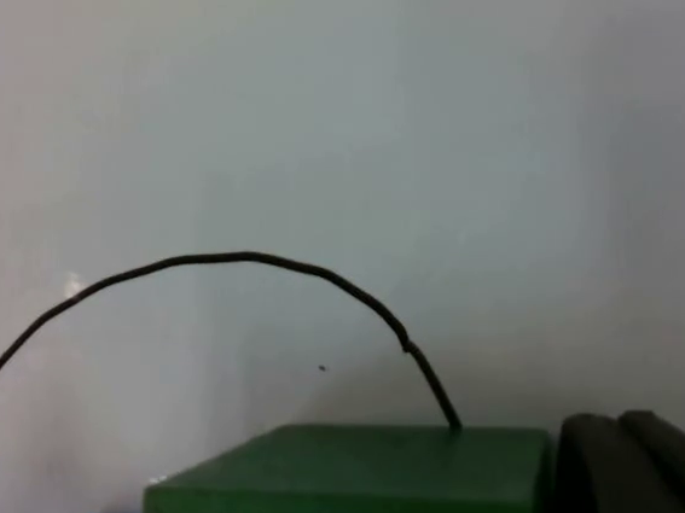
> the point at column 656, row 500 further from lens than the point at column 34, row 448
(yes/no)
no
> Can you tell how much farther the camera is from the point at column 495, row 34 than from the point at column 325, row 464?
1.3 in, approximately.
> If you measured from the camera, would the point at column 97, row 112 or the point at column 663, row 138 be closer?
Going with the point at column 663, row 138.
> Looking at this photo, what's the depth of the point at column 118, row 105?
I'd estimate 6.6 in.
